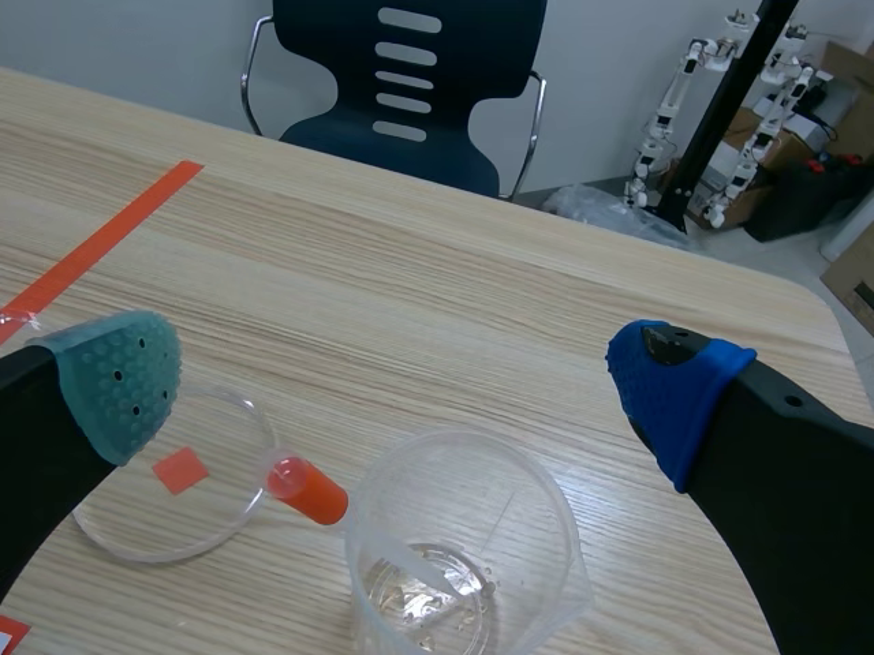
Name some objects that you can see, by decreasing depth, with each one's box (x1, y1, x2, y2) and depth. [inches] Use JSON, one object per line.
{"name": "cardboard box", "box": [687, 108, 813, 229], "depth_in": 64.4}
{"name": "clear plastic bag", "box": [541, 184, 695, 251], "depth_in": 63.1}
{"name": "dark blue chair", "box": [242, 0, 546, 199], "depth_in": 37.8}
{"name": "clear petri dish", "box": [74, 374, 276, 564], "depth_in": 10.2}
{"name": "orange cylinder", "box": [268, 457, 348, 525], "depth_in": 5.1}

